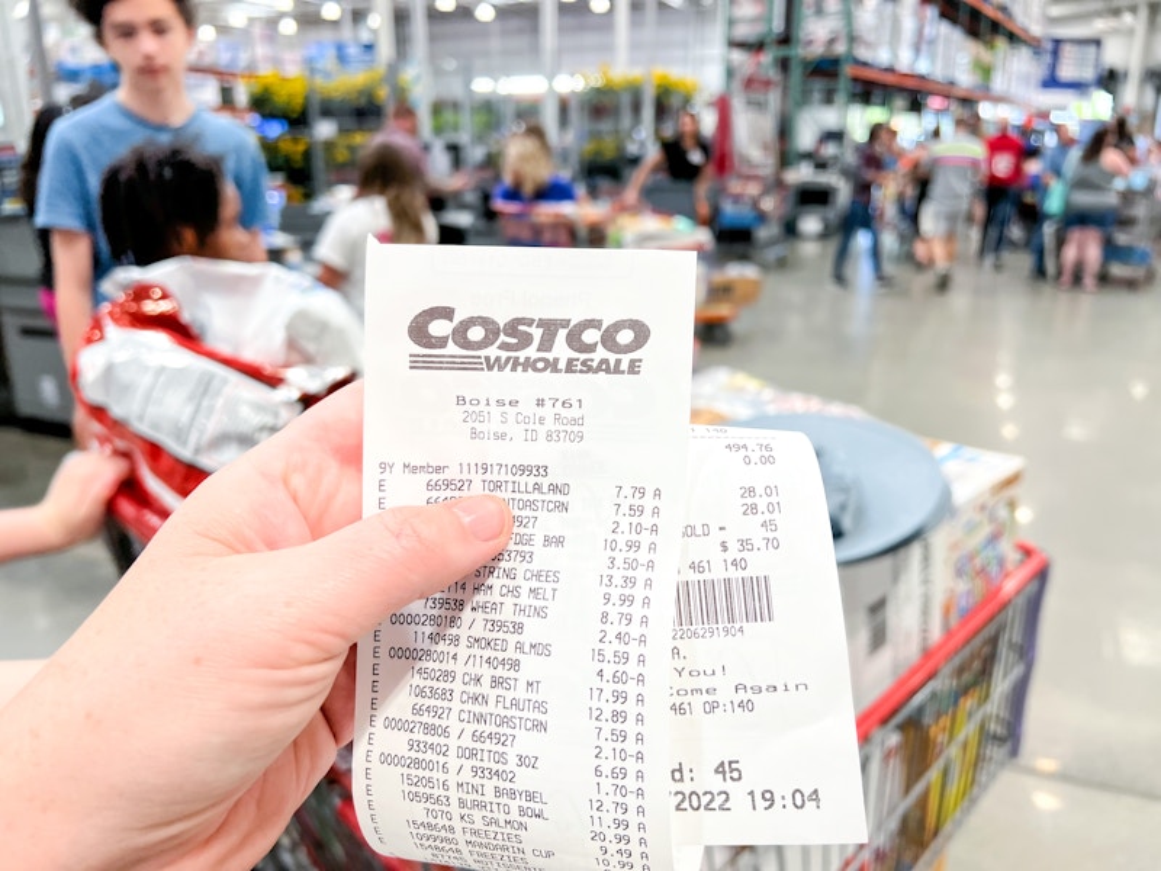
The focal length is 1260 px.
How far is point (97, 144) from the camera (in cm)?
243.3
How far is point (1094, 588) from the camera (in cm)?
309.2
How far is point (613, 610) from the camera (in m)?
1.084
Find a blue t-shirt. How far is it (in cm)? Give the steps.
Position in the image: (109, 142)
Endpoints: (39, 177), (260, 148)
Span in pixels = sqrt((260 - 39)^2 + (177 - 148)^2) = 223 px
Physical span ≈ 43.0 cm
Depth = focal length * physical span / span in pixels = 1260 * 43.0 / 223 = 243.0 cm
